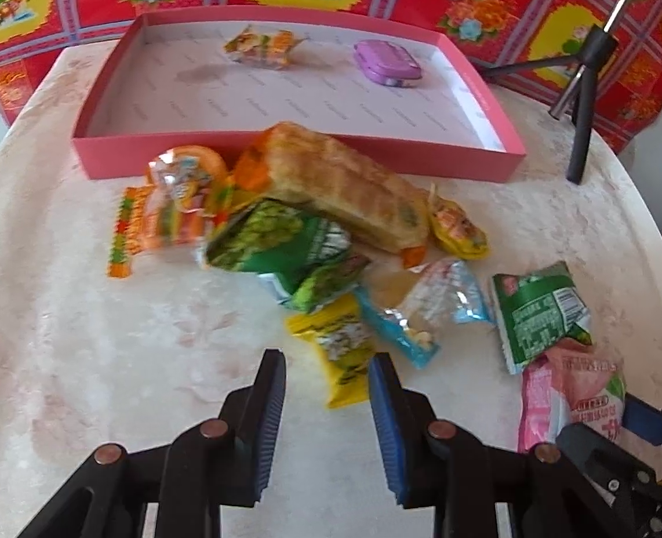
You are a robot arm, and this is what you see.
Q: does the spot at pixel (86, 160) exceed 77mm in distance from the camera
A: yes
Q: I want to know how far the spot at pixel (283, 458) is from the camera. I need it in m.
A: 0.126m
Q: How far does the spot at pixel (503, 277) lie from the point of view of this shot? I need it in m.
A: 0.174m
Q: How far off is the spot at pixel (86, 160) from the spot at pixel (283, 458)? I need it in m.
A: 0.174m
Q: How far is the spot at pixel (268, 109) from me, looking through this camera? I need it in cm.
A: 21.1cm
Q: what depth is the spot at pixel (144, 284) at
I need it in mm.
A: 145mm
